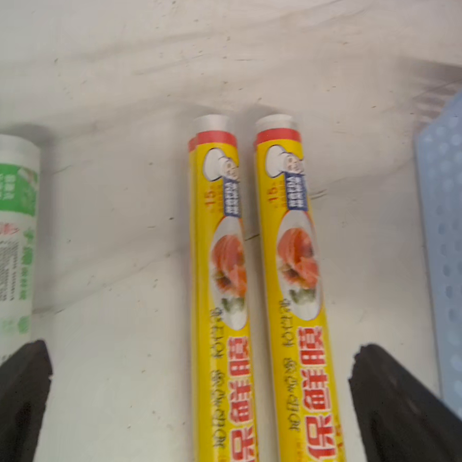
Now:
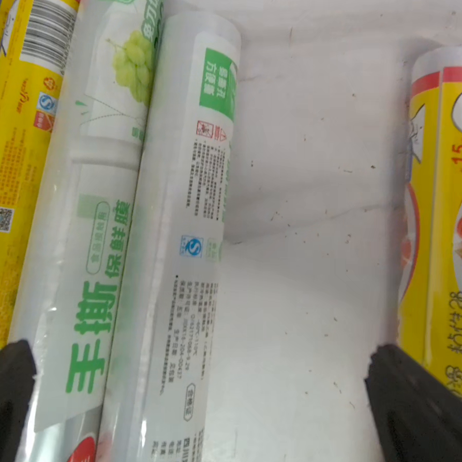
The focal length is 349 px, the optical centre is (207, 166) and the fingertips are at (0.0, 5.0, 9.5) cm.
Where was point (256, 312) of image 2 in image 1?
[79, 367]
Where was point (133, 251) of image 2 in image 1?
out of view
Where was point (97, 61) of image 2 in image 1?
out of view
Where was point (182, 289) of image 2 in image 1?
out of view
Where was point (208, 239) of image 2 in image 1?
[2, 318]
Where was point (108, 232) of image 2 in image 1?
out of view
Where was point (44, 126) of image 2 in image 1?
out of view
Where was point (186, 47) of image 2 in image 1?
out of view
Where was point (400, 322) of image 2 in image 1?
[191, 343]
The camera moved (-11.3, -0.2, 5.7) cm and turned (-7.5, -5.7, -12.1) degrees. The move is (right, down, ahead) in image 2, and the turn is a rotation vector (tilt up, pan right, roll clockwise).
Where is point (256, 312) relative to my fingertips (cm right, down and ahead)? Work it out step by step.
Match in image 1: (79, 367)
Lens distortion: small
With the camera's turn undone = (79, 367) rotated by (7.5, 5.7, 12.1) degrees = (92, 281)
Parallax in x = 92 - 256 = -164 px
Pixels from centre = 92 - 207 = -115 px
Depth = (focal length * move right - pixels from centre * move ahead) / parallax = (349 * (-11.3) - (-115) * 5.7) / (-164) = (-3943.7 - (-655.5)) / (-164) = -3288.2 / (-164) = 20.0 cm
Right of the camera ~ 2.8 cm
Down from the camera ~ 7.8 cm
Offset = (right, down, depth) - fingertips = (2.8, 7.8, 20.0) - (0.0, 5.0, 9.5) = (2.8, 2.8, 10.5) cm
Would the fingertips close on that exact spot? no
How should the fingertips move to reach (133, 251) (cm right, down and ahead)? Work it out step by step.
Match in image 1: out of view, so can't triangulate
Depth ~ 17.1 cm
Right of the camera ~ -3.6 cm
Down from the camera ~ 3.9 cm
Offset = (right, down, depth) - fingertips = (-3.6, 3.9, 17.1) - (0.0, 5.0, 9.5) = (-3.6, -1.1, 7.6) cm
Would the fingertips close on that exact spot? no
